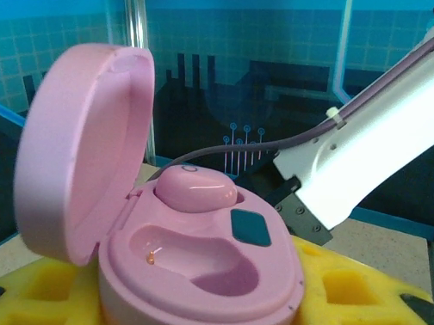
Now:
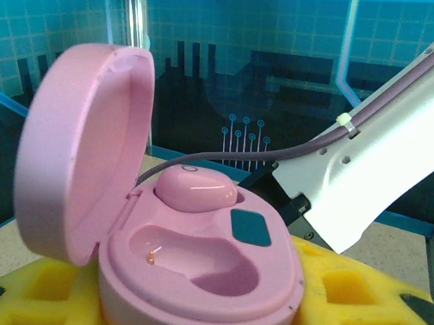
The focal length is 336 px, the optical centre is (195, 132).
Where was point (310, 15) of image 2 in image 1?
[305, 25]
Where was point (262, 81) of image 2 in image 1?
[261, 90]
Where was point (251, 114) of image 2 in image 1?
[252, 123]
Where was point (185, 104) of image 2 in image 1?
[187, 114]
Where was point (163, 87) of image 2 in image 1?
[164, 98]
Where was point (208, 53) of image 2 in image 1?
[208, 64]
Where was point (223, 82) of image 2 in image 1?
[223, 92]
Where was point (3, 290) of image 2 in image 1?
on the gripper
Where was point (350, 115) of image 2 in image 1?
moved
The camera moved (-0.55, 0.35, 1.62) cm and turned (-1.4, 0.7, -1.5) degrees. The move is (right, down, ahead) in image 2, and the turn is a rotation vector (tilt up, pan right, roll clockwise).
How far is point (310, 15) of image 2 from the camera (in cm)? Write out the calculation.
Same point in image 1: (305, 25)
Lens distortion: small
With the camera's turn undone = (305, 25) rotated by (1.4, -0.7, 1.5) degrees = (304, 19)
Disparity in x = 304 - 310 = -6 px, too small to triangulate
Depth by eye ≈ 65.4 cm
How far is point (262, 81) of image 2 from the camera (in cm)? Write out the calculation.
Same point in image 1: (261, 90)
Lens distortion: small
With the camera's turn undone = (261, 90) rotated by (1.4, -0.7, 1.5) degrees = (258, 83)
Disparity in x = 258 - 262 = -4 px, too small to triangulate
Depth by eye ≈ 75.1 cm
